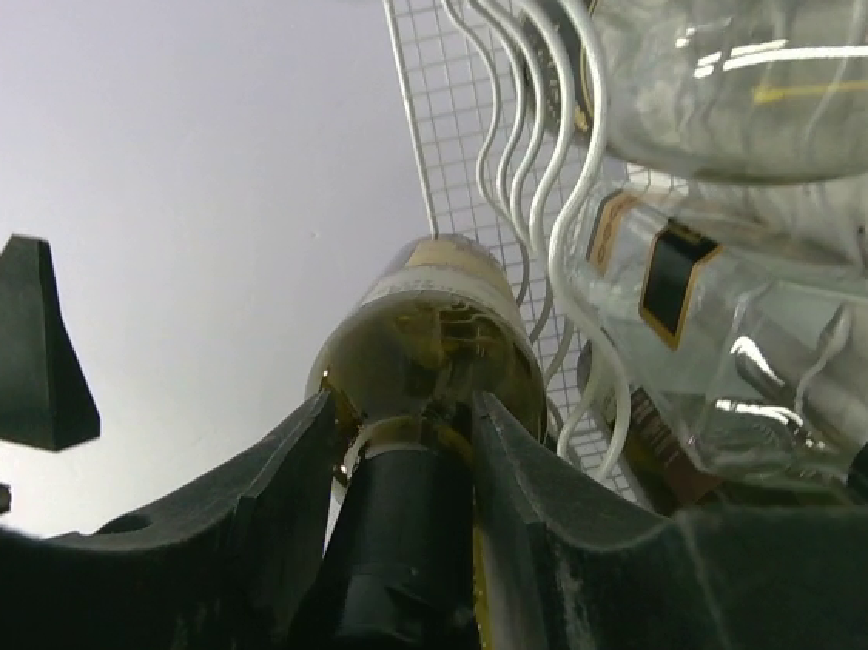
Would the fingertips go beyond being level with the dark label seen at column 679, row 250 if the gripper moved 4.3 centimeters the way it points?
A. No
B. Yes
A.
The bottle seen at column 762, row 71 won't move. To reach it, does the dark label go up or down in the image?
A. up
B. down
A.
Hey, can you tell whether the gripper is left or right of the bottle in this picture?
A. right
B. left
B.
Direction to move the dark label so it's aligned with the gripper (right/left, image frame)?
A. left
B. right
A.
